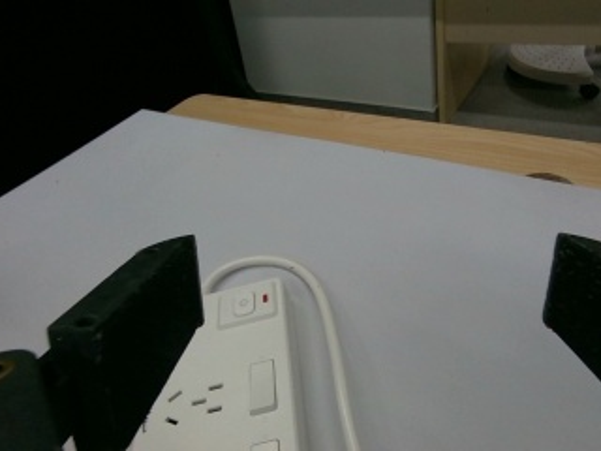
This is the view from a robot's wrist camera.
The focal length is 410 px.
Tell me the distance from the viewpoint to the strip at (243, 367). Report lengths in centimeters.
23.2cm
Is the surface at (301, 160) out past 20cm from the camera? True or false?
True
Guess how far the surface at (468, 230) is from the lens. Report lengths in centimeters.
30.0cm
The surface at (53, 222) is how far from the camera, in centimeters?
44.9cm
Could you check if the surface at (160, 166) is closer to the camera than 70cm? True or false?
True
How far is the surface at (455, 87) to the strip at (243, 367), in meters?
1.542m
